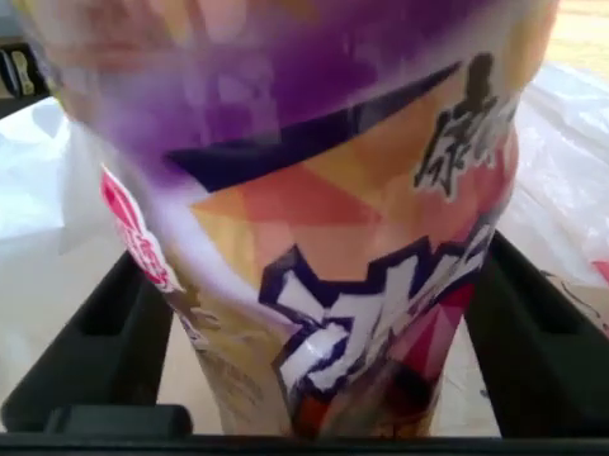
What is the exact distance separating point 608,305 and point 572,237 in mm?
33

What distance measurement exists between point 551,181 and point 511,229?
0.026m

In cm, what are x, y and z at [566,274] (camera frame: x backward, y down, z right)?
(-18.7, 2.1, 11.5)

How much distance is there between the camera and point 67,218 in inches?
3.34

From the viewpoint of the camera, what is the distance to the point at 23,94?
1.650 ft

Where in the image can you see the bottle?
[312,217]

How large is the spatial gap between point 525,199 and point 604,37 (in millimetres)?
226

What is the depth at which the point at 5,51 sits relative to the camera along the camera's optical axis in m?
0.483

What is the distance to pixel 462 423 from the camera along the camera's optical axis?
15.9 centimetres

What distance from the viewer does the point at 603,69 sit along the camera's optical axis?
32.7 cm

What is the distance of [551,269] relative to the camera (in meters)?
0.189

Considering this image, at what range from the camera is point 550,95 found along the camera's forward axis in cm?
16.7

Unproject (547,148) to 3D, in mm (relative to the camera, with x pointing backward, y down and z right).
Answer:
(-173, -33, 99)

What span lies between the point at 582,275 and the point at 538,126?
6.8 cm

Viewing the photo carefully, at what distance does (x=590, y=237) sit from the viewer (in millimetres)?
177
